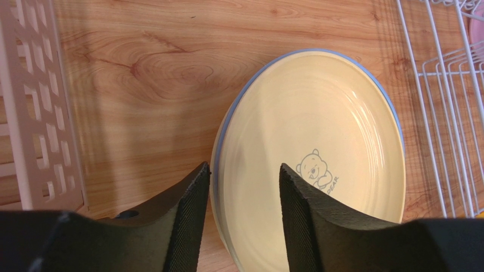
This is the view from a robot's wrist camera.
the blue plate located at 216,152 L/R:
Left
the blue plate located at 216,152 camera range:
16 cm
